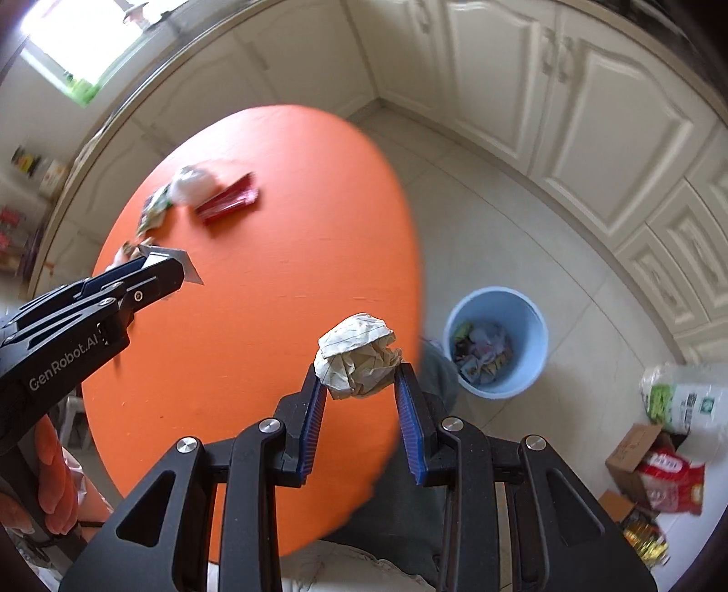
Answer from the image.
Q: Which has the larger depth value, point (x=348, y=136) or the crumpled paper ball @ (x=357, y=358)?
A: point (x=348, y=136)
Q: Which has the larger distance to the camera, the light blue bin @ (x=498, y=342) or point (x=423, y=521)?
A: the light blue bin @ (x=498, y=342)
Q: Point (x=441, y=181) — depth?
A: 950 millimeters
Q: How much distance separates the camera from point (x=341, y=109)?
A: 1027 millimeters
Q: distance from the light blue bin @ (x=498, y=342) to the crumpled paper ball @ (x=357, y=358)?
A: 723 millimeters
Q: please estimate depth for point (x=583, y=283)
A: 709 millimeters
Q: what is distance of point (x=285, y=183) to the camera
A: 224 millimeters
